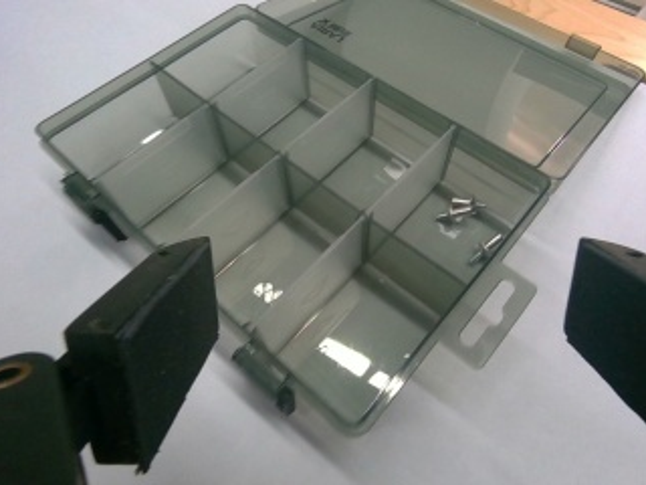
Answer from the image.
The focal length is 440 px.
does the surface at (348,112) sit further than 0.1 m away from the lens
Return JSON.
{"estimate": true}
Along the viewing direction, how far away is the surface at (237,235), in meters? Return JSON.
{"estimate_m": 0.204}
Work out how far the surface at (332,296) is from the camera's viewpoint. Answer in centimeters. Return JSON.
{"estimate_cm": 20.1}
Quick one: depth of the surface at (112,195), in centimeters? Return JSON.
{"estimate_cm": 19.9}
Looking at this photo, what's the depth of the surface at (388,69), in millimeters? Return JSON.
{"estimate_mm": 274}
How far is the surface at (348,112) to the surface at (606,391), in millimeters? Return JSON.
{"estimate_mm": 169}
